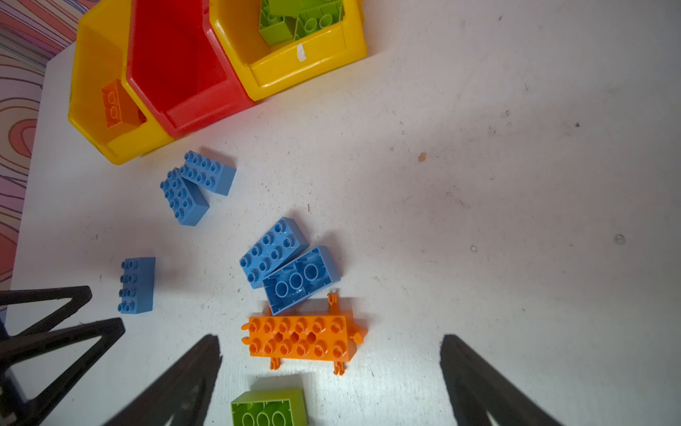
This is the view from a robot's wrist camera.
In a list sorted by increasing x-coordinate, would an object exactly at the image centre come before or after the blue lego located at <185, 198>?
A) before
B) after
B) after
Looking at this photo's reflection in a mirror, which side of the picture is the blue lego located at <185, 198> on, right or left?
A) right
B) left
A) right
